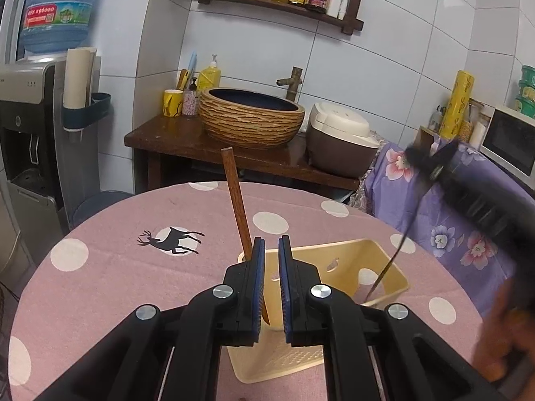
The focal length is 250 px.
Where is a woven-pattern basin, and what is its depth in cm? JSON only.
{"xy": [240, 117], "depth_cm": 72.1}
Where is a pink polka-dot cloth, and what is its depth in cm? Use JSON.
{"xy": [99, 273], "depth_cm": 27.2}
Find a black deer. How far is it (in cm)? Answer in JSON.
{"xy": [170, 244], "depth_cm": 36.8}
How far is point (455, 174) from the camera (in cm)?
9.2
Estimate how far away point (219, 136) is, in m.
0.79
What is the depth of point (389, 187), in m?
0.76
